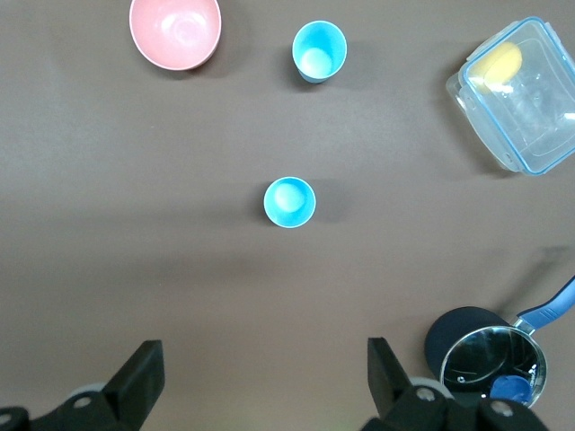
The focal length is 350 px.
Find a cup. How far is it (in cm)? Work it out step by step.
Position in the image: (320, 45)
Opposite edges: (307, 24), (332, 74)
Apparent size = sqrt((332 - 307)**2 + (74 - 24)**2) = 56 px
Physical size ~ 8.2 cm
Depth = focal length * physical size / apparent size = 350 * 8.2 / 56 = 51.2 cm
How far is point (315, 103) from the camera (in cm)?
57.1
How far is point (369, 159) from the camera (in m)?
0.586
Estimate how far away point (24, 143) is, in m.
0.588
